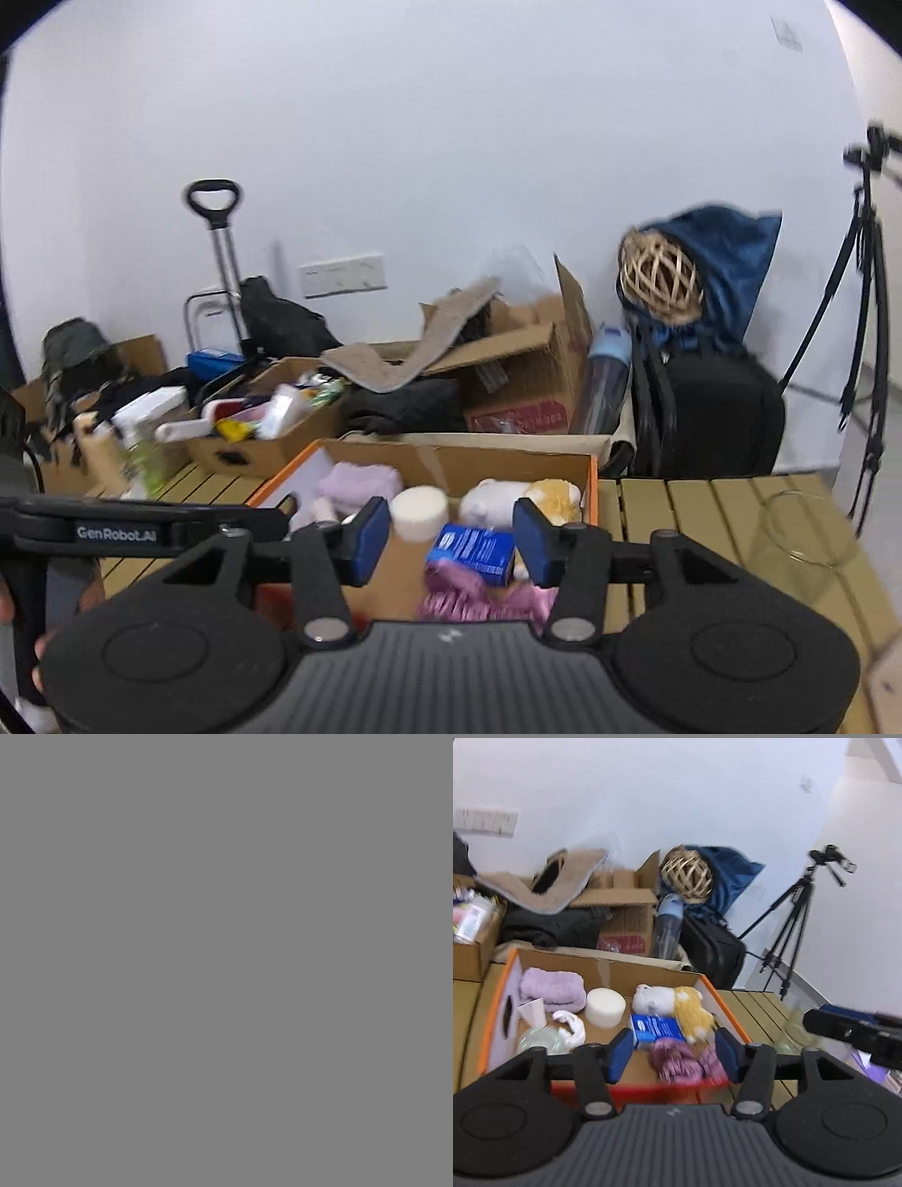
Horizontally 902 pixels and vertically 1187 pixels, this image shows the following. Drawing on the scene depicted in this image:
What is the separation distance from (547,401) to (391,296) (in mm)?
593

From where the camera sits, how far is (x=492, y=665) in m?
0.048

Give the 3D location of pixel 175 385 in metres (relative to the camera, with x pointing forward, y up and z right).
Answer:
(0.968, 0.063, -0.761)

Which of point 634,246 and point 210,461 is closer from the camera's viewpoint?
point 210,461

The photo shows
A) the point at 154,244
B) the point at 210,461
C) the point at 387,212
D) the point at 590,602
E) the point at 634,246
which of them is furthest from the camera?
the point at 154,244

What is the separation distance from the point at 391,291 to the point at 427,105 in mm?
497

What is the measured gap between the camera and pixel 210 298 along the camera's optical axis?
1.178 m

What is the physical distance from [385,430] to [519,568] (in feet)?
0.984

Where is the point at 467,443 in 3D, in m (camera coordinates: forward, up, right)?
(0.562, -0.047, 0.021)

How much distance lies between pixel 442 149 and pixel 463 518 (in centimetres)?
86.1

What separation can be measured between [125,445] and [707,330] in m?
1.063

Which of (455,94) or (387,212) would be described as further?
(387,212)

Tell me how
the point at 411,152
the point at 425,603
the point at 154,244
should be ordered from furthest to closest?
1. the point at 154,244
2. the point at 411,152
3. the point at 425,603

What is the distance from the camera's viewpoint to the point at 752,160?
0.682m

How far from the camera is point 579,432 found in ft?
1.910

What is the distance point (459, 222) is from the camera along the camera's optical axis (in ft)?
3.076

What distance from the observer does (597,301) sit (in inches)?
36.99

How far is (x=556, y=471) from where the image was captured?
16.47 inches

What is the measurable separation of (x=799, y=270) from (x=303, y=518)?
1.195 meters

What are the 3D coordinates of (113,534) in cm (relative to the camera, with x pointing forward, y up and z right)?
(11.5, -4.8, -12.8)

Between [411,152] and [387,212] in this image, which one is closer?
[411,152]

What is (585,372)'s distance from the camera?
625 mm

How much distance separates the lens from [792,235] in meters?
0.725
